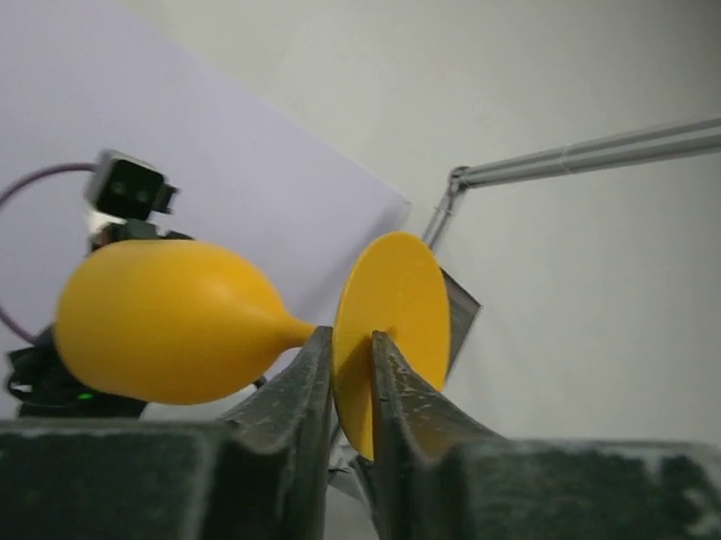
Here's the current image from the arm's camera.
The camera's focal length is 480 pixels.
- range to the point at (252,259): 906 mm
- far object the point at (246,67) vs the point at (640,428): The point at (640,428)
- closest to lens, the point at (434,322) or the point at (610,377): The point at (434,322)
- depth to the point at (69,321): 210 mm
- estimated depth of the point at (281,92): 926 mm
- point-to-point distance the point at (252,259)–the point at (69,321): 701 mm
- d(the point at (434,322), the point at (610,377)): 1419 mm
